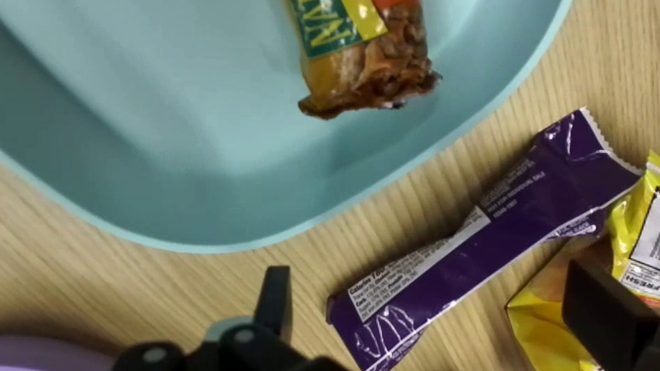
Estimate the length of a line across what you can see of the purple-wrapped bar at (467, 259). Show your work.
True span ≈ 13.8 cm
Endpoints: (351, 352), (609, 148)
Apparent span = √((609 - 351)² + (352 - 148)²) = 329 px
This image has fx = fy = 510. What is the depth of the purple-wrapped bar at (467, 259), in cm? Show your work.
Depth = focal length · true span / apparent span = 510 · 13.8 / 329 = 21.4 cm
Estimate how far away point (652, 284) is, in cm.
21.0
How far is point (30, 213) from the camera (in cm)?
19.6
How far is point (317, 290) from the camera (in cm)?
24.1
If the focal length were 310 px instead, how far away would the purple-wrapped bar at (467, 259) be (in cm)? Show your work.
Depth = focal length · true span / apparent span = 310 · 13.8 / 329 = 13.0 cm
